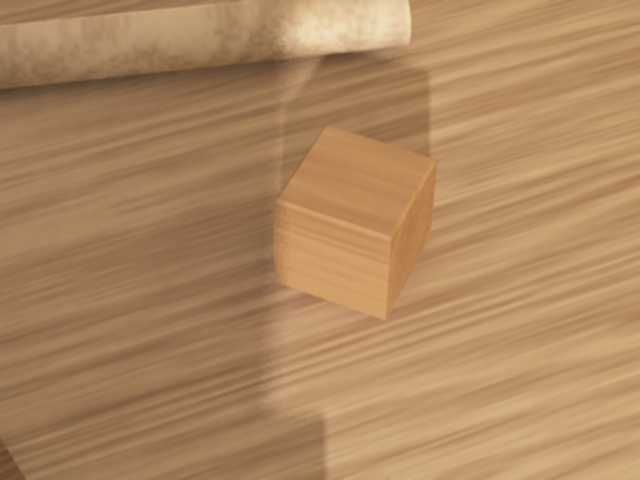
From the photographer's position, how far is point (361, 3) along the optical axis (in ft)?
1.896

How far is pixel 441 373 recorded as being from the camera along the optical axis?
482mm

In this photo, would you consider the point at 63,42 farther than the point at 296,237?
Yes

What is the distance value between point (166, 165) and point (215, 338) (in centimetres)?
8.8

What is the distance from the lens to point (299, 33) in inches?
22.61

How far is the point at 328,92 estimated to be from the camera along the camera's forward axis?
57.8cm

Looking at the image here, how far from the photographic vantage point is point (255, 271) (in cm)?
51.2

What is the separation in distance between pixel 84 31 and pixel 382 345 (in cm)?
18.1

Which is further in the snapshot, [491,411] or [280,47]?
[280,47]

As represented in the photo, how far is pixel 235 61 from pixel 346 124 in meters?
0.054

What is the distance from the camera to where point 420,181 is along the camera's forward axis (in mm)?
484

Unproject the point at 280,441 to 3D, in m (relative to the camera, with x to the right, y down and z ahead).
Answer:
(-0.013, 0.065, 0.463)

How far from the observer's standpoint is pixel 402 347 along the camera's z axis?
48.9 centimetres

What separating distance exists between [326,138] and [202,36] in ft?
0.320

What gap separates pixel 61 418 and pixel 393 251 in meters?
0.122

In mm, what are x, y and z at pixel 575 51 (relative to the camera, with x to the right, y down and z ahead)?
(107, -79, 597)

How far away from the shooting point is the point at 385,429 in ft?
1.529

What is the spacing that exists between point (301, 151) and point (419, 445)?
143mm

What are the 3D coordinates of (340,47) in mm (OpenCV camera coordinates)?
(8, -78, 583)

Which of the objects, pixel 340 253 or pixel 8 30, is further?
pixel 8 30

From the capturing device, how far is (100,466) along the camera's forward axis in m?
0.455
